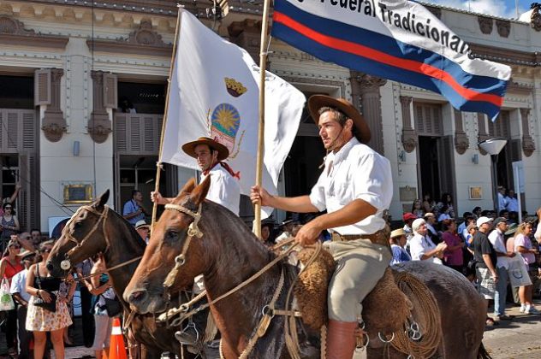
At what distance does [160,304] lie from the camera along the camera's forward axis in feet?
9.98

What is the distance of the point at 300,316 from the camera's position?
135 inches

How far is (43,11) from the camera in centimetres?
1297

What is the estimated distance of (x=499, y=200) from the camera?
18.4 metres

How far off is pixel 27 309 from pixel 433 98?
1469 cm

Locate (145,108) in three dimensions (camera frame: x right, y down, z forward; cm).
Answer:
(-349, -198, 1505)

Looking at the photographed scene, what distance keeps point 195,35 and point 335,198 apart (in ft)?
14.6

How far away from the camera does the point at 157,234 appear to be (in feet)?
10.6

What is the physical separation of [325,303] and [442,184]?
1617 centimetres

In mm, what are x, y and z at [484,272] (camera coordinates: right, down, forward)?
(4608, 1996, 11539)

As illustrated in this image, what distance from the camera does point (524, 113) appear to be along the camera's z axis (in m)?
20.0

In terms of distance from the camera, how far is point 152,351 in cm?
559

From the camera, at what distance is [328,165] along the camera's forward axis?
12.9 feet

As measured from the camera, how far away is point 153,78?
14.1m

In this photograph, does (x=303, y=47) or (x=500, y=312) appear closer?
(x=303, y=47)

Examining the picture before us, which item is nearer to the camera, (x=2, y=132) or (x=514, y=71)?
(x=2, y=132)

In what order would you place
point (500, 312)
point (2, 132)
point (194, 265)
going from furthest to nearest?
point (2, 132)
point (500, 312)
point (194, 265)

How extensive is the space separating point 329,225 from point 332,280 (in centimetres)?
43

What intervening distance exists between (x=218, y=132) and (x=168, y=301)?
447cm

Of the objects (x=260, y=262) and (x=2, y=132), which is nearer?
(x=260, y=262)

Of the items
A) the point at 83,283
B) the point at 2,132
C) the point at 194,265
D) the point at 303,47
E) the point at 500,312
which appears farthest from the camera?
the point at 2,132

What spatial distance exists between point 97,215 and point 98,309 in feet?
7.48

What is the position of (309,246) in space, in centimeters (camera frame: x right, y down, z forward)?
(26, 45, 361)
